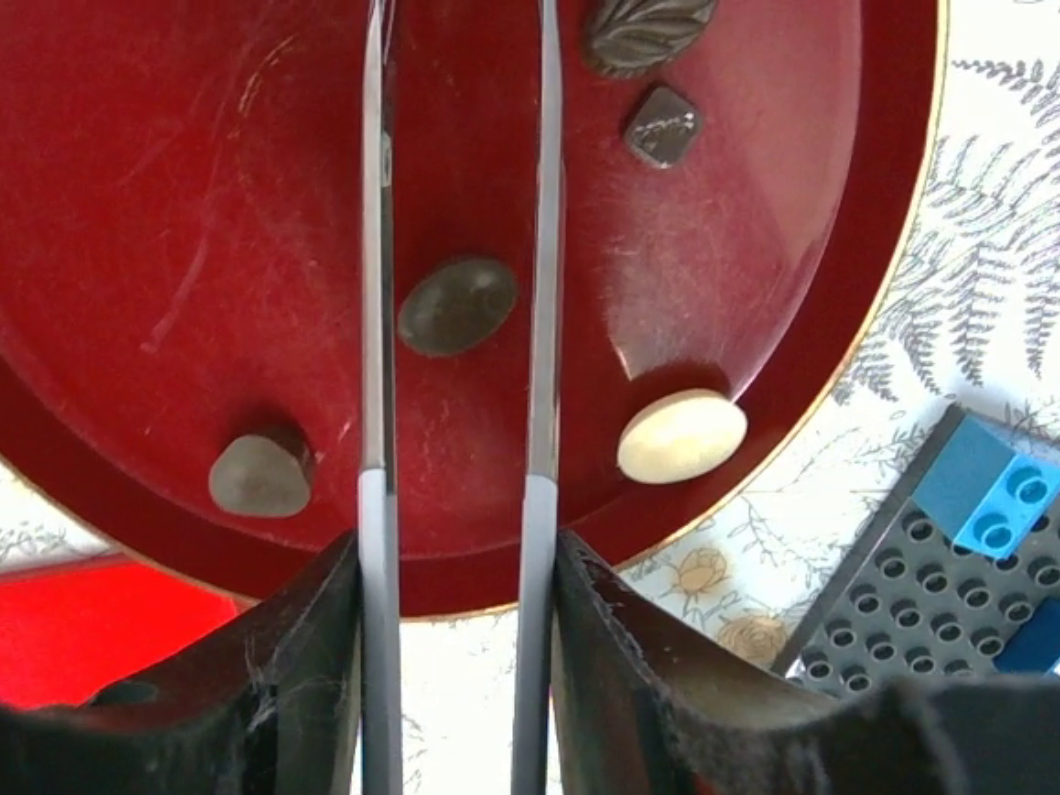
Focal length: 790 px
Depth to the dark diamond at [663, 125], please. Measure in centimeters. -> Estimated at 21.4cm.
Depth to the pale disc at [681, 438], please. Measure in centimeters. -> Estimated at 24.3cm.
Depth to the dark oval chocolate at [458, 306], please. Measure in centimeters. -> Estimated at 23.0cm.
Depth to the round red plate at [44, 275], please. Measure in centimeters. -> Estimated at 25.3cm.
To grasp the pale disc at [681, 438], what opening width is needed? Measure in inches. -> Around 1.1in across.
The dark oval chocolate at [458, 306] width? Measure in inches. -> About 1.0in across.
